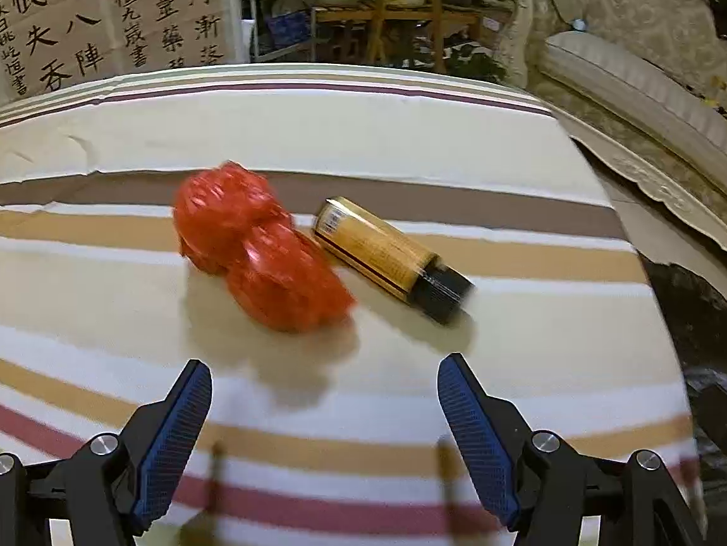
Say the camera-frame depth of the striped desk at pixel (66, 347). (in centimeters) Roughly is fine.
15 cm
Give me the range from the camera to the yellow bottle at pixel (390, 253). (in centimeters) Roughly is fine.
15 cm
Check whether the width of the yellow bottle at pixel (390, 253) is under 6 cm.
yes
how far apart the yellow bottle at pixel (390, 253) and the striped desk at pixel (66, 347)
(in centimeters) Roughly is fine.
15 cm
